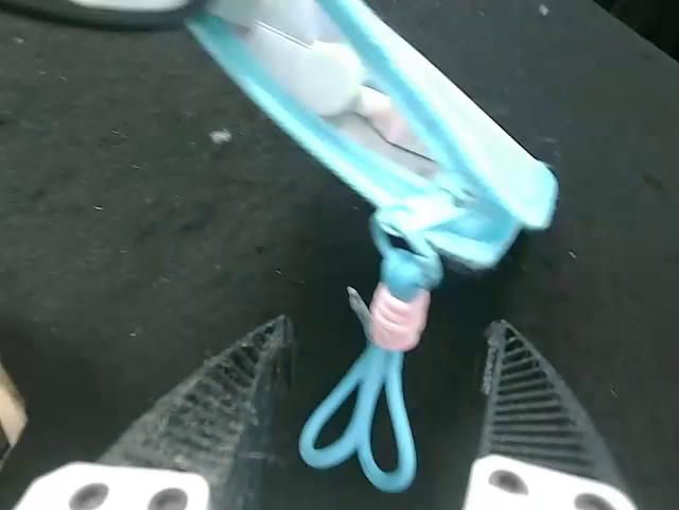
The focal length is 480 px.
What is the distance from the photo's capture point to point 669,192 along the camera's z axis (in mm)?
295

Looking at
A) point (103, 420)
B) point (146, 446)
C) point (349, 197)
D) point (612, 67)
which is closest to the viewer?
point (146, 446)

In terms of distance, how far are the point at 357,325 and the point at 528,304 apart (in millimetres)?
93

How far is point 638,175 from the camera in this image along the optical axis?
298 mm

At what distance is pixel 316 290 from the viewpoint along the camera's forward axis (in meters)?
0.239

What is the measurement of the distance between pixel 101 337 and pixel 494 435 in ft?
0.613

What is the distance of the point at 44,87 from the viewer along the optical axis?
10.67 inches

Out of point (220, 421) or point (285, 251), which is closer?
point (220, 421)

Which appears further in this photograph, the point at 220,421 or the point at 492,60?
the point at 492,60

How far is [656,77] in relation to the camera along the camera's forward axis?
0.339 metres

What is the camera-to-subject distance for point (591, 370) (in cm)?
24.1

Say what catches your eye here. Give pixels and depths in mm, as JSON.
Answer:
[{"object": "pink bead", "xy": [390, 316], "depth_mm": 152}]

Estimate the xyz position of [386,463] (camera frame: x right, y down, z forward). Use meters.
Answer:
(0.023, 0.093, 0.210)

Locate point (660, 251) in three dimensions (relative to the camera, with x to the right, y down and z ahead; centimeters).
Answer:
(18.7, 0.0, 27.6)

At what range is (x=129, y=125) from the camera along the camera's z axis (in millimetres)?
266

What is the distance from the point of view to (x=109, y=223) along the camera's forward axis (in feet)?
0.790

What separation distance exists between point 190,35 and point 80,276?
168 mm

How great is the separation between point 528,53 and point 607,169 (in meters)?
0.100
